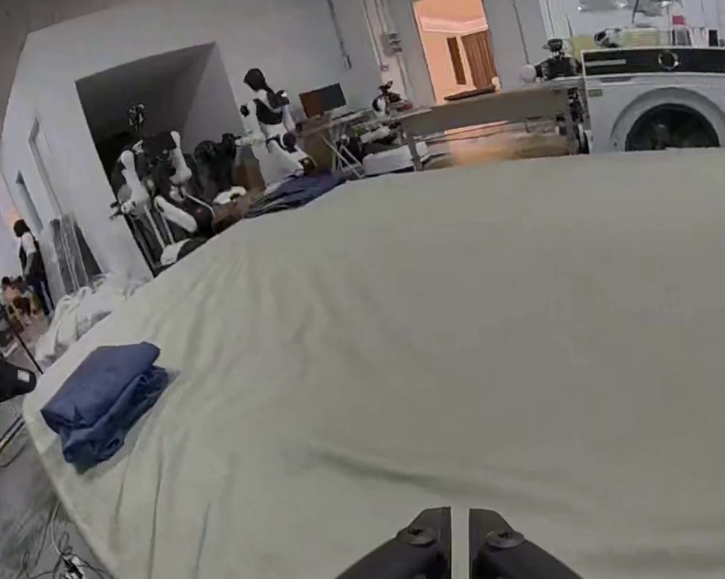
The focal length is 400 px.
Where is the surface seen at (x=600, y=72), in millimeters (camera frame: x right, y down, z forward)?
(723, -748, 1043)

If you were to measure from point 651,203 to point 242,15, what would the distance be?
584.4cm

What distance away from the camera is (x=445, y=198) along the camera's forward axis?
2.388 feet

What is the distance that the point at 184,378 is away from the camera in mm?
454

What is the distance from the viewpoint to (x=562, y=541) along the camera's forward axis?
0.152 m

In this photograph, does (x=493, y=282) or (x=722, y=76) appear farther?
(x=722, y=76)

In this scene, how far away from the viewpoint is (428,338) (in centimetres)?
35.0

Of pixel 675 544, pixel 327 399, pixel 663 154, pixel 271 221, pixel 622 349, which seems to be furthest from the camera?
pixel 271 221

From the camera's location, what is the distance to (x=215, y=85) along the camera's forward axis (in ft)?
14.731

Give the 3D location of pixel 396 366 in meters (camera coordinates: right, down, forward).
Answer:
(0.028, 0.064, 0.330)

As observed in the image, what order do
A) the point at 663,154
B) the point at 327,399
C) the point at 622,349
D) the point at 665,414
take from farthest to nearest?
1. the point at 663,154
2. the point at 327,399
3. the point at 622,349
4. the point at 665,414

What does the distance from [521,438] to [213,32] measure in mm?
5698

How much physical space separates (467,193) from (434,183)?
152mm

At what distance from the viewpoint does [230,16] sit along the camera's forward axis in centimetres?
446.3

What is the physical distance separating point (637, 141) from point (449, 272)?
3.893 ft

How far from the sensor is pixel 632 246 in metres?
0.366

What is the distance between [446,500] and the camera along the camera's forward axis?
20.2cm

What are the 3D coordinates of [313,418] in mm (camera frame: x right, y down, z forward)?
(-42, 100, 309)

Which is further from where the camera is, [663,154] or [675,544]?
[663,154]

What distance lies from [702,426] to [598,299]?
162 millimetres

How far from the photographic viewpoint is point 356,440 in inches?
10.72

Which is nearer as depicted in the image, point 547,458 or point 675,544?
point 675,544

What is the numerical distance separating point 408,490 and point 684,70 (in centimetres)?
143.6
